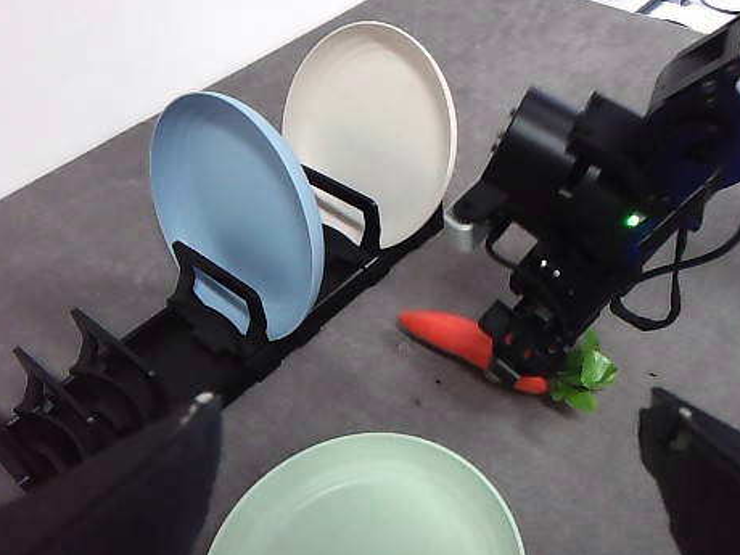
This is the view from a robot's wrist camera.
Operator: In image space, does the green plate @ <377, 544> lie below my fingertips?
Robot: yes
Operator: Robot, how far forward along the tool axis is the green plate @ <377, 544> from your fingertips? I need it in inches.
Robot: around 10.9 in
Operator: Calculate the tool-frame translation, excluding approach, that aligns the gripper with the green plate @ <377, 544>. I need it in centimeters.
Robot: left: 3.7 cm and down: 27.1 cm
